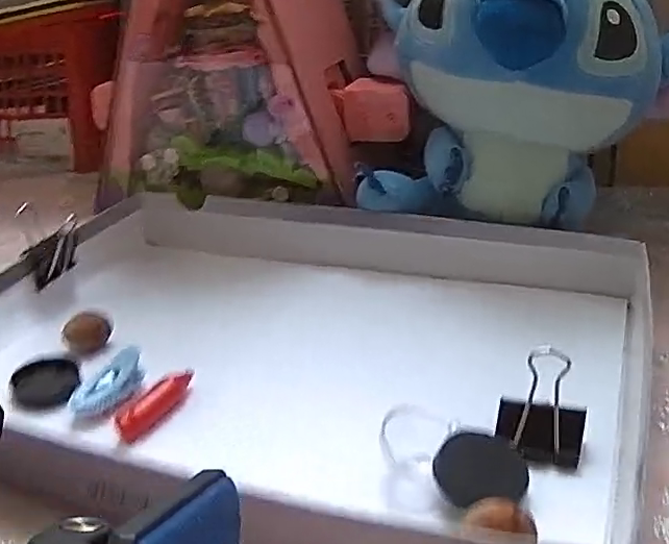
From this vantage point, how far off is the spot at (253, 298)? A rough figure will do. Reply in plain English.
The range from the camera to the spot at (253, 298) is 16in.
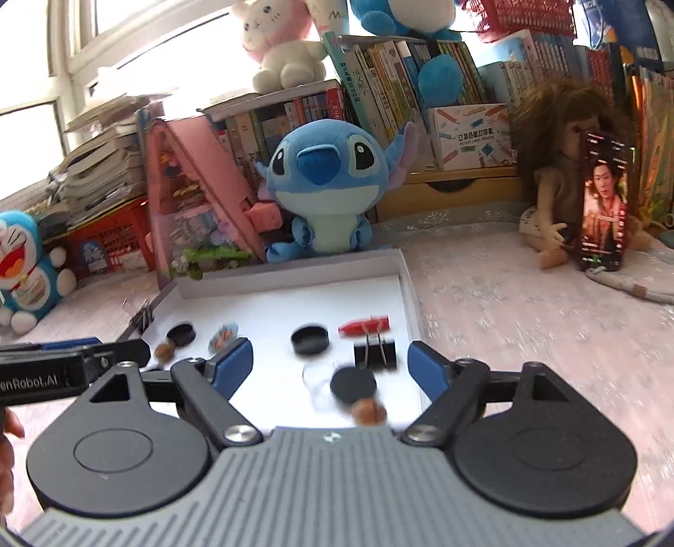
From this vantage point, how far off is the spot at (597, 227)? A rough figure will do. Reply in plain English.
The range from the camera to the spot at (597, 227) is 11in.
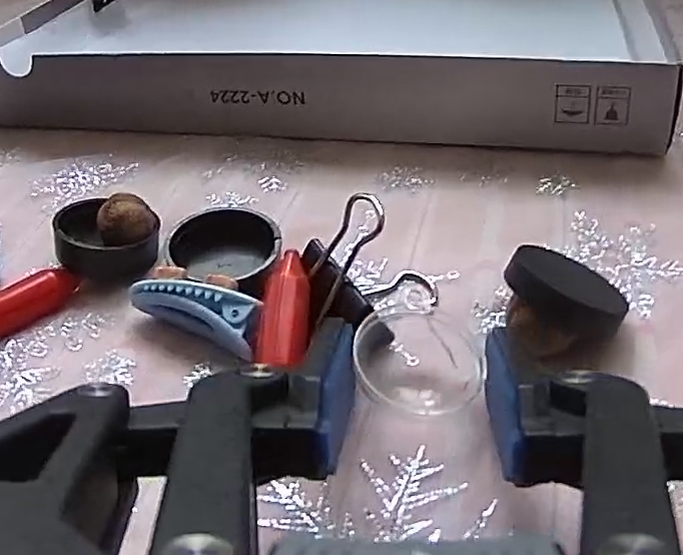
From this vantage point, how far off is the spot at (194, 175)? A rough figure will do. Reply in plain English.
The range from the camera to the spot at (194, 175) is 10in.
